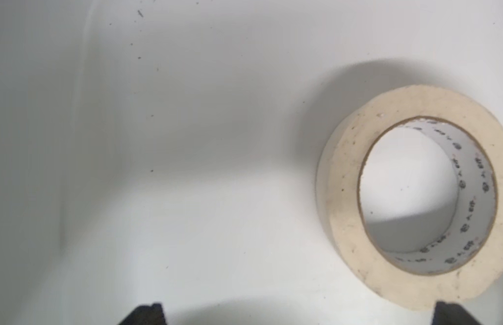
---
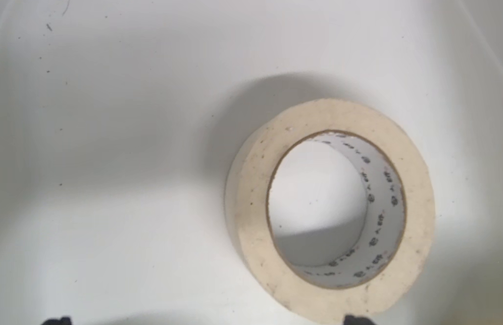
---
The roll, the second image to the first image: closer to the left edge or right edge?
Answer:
Right edge
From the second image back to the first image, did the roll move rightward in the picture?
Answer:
Yes
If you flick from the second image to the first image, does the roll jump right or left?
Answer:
Right
